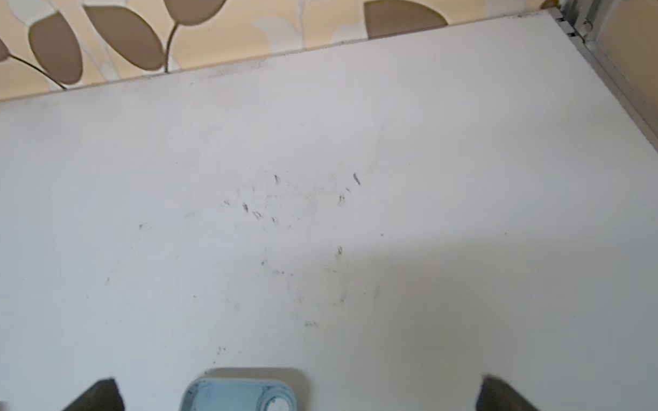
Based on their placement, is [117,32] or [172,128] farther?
[117,32]

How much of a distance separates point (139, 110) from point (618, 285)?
467 millimetres

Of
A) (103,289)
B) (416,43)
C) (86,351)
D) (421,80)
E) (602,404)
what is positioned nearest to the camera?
(602,404)

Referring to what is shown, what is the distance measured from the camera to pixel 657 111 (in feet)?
1.123

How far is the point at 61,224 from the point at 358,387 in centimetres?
30.4

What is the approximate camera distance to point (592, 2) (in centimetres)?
40.4

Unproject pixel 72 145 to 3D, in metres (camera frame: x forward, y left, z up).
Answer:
(0.390, 0.299, 0.065)

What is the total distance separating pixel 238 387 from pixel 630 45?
44.2 cm

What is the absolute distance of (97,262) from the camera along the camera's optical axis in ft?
0.961

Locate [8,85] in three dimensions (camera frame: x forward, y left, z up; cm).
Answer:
(47.7, 46.7, 16.3)

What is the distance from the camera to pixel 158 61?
47.2 cm

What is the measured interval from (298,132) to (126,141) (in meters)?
0.198

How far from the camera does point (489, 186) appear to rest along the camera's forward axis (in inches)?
11.53

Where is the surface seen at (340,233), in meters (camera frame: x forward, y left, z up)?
(0.283, -0.007, -0.020)

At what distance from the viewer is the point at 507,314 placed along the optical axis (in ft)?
0.776

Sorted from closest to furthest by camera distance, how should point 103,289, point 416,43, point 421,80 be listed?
point 103,289 → point 421,80 → point 416,43

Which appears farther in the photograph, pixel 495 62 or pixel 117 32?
pixel 117 32

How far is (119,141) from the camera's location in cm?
38.5

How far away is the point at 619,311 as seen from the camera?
0.761 feet

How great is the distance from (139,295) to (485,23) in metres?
0.434

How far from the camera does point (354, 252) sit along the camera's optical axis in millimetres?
272

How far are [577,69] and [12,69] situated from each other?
68.5 centimetres
